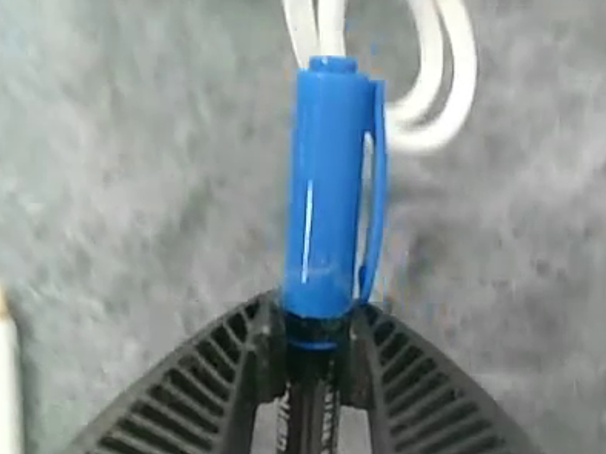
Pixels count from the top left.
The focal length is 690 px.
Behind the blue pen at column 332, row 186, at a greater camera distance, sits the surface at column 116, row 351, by 11.4 centimeters.
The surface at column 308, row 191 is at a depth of 12.1 centimeters.
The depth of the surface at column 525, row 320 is 20.5 centimeters.
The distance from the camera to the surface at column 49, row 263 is 25.0 centimeters.
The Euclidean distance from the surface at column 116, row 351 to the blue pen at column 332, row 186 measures 14.0 centimeters.
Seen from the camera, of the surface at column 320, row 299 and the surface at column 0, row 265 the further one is the surface at column 0, row 265.
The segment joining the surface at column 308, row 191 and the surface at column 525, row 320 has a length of 11.2 centimeters.
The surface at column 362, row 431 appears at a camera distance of 19.6 centimeters.
